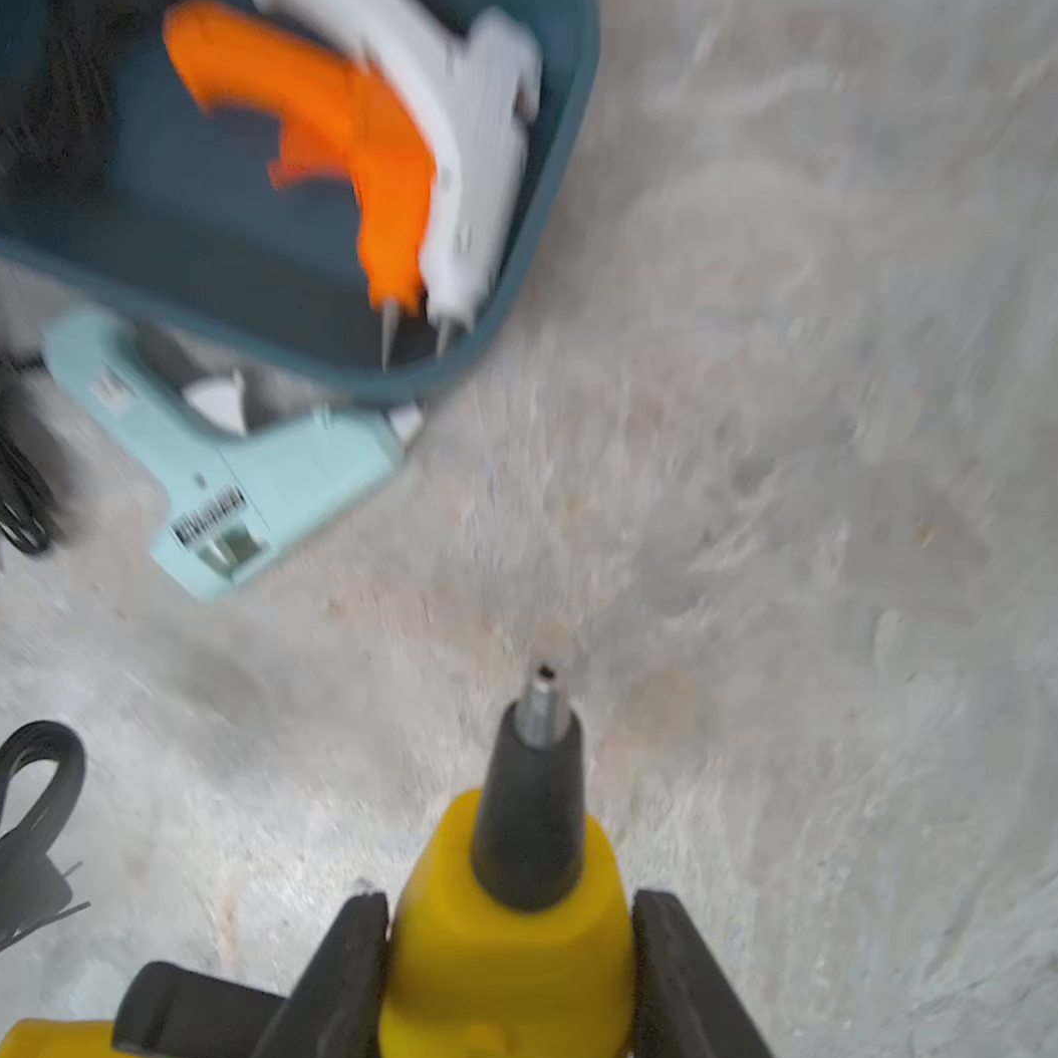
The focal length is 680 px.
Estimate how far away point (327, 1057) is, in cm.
6.3
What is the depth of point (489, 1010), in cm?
7.3
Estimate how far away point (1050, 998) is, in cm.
26.4
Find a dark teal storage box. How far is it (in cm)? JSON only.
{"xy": [224, 257], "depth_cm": 28.5}
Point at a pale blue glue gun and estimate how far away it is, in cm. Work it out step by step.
Location: (257, 491)
Opposite edges: (172, 575), (232, 377)
Apparent size = √((232 − 172)² + (575 − 377)²) = 207 px
True size ≈ 7.5 cm
Distance from the camera = focal length × true size / apparent size = 680 × 7.5 / 207 = 24.6 cm
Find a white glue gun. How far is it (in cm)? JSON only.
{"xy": [465, 85], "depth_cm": 23.7}
